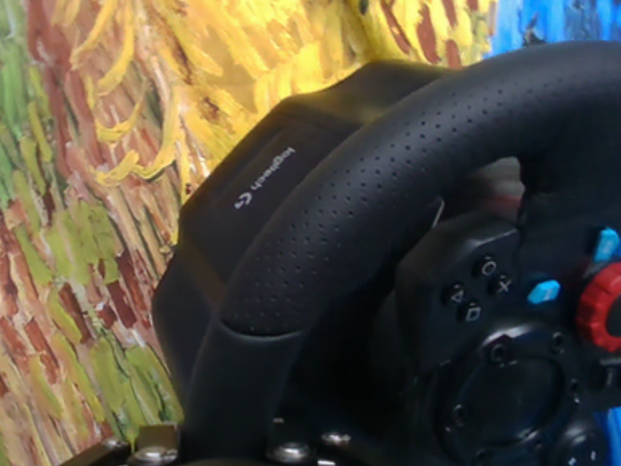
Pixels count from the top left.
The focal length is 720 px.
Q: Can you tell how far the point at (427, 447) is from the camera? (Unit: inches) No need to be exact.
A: 11 in, roughly.
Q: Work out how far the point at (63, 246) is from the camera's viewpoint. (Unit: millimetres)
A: The camera is 501 mm from the point at (63, 246).
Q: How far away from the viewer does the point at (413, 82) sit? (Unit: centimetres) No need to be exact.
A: The point at (413, 82) sits about 39 cm away.
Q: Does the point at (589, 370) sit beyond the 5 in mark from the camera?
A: Yes.
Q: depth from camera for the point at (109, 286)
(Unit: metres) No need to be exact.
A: That's 0.49 m.
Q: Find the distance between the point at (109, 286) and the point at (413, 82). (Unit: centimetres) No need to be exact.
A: Estimated: 25 cm.
